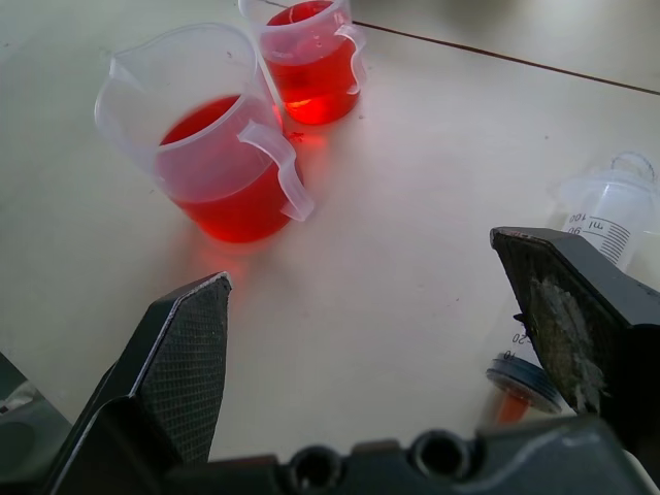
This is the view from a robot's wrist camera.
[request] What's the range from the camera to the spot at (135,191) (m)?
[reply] 0.308 metres or so.
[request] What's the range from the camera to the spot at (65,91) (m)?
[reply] 0.395 metres or so.
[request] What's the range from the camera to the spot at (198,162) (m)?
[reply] 0.198 metres or so.
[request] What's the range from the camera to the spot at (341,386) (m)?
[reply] 0.206 metres or so.
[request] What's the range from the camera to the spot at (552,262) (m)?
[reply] 0.074 metres or so.
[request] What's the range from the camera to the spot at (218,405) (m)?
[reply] 0.083 metres or so.
